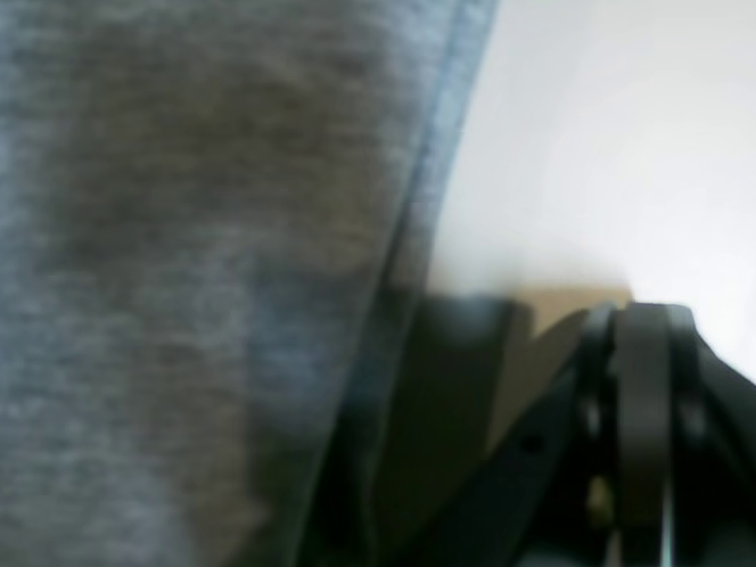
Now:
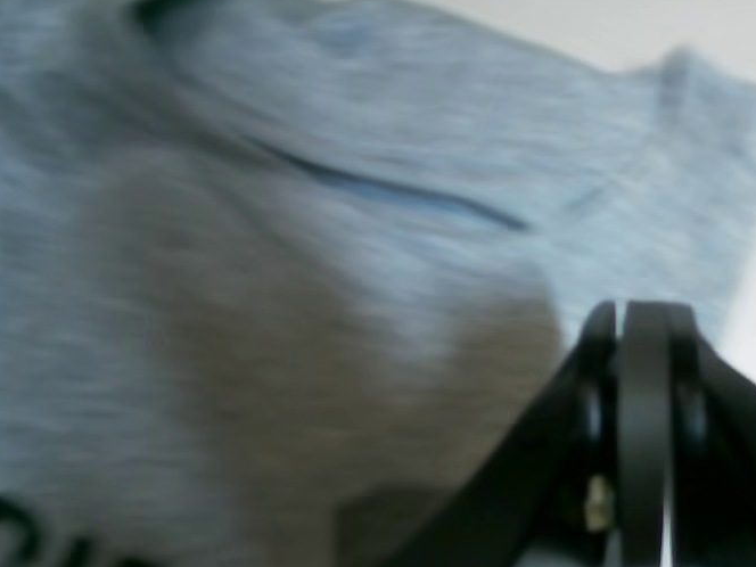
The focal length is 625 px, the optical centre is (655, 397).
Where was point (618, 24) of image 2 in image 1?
out of view
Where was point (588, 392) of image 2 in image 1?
on the gripper
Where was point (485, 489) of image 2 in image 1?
on the gripper
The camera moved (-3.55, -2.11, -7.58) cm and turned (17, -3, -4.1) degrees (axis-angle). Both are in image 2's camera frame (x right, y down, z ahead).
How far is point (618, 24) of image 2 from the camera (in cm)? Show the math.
Match in image 1: out of view, so can't triangulate
Depth ≈ 20.9 cm
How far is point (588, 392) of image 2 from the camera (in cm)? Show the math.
Match in image 1: it moves with the camera, so can't triangulate
Depth ≈ 9.5 cm
